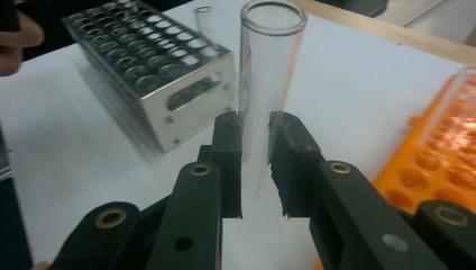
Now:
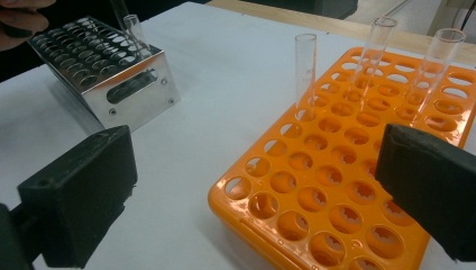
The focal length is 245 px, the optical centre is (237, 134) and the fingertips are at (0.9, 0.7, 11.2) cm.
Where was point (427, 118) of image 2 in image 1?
out of view
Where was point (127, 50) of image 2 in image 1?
[186, 46]
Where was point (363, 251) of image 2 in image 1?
out of view
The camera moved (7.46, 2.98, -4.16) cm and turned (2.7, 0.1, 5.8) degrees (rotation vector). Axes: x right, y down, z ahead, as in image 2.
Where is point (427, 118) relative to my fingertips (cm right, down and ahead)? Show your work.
In image 1: out of view, so can't triangulate
Depth by eye ≈ 19.3 cm
Right of the camera = (x − centre x) × depth / focal length = (427 − 237) × 19.3 / 245 = 15.0 cm
Down from the camera = (y − centre y) × depth / focal length = (118 − 134) × 19.3 / 245 = -1.3 cm
Offset = (right, down, depth) − fingertips = (15.0, -1.3, 19.3) − (0.9, 0.7, 11.2) = (14.1, -2.0, 8.1) cm
Between the fingers? no
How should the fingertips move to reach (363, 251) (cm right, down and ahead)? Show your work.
In image 1: out of view, so can't triangulate
Depth by eye ≈ 13.3 cm
Right of the camera = (x − centre x) × depth / focal length = (363 − 237) × 13.3 / 245 = 6.8 cm
Down from the camera = (y − centre y) × depth / focal length = (251 − 134) × 13.3 / 245 = 6.4 cm
Offset = (right, down, depth) − fingertips = (6.8, 6.4, 13.3) − (0.9, 0.7, 11.2) = (5.9, 5.7, 2.1) cm
Between the fingers? no
